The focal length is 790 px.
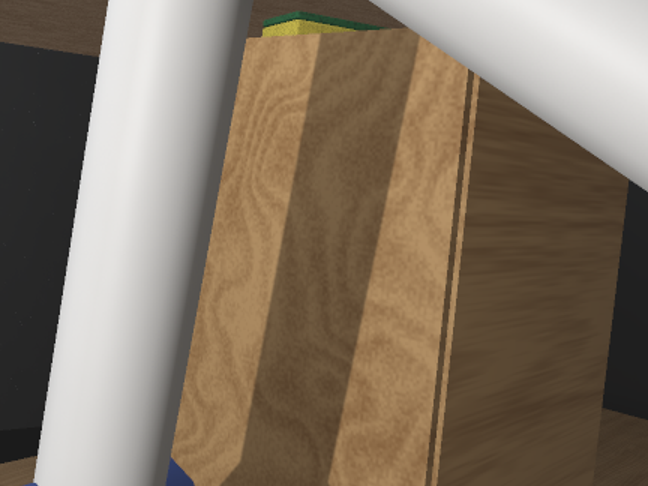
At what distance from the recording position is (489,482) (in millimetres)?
510

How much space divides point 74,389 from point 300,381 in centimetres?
22.0

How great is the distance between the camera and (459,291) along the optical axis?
45.0 centimetres

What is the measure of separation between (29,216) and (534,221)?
1.367 feet

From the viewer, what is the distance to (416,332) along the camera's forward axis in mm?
456

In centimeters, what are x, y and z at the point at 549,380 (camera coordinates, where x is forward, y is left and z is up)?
(56.4, -15.5, -9.5)

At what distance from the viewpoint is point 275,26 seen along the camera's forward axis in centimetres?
62.6

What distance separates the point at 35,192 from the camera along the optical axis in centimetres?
66.9

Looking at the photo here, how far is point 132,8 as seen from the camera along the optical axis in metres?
0.287

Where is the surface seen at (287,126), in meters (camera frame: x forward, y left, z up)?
(0.515, 0.024, 0.076)

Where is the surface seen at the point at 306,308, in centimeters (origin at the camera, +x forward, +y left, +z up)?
(50.7, 1.1, -4.1)

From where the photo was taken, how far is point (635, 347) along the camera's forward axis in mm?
1425

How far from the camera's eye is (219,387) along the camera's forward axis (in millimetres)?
557

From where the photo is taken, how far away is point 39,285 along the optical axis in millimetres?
682
